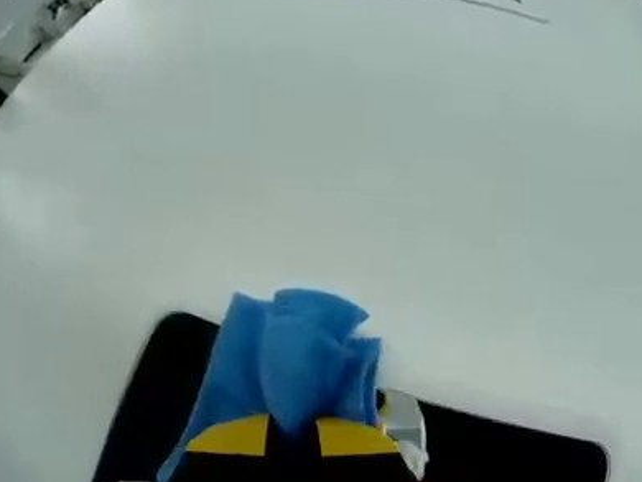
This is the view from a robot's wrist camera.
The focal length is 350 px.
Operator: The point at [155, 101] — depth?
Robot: 24.1 cm
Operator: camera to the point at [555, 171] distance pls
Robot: 16.4 cm
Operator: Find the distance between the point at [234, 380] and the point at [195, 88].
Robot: 22.0 cm
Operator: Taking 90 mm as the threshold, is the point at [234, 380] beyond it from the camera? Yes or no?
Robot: yes
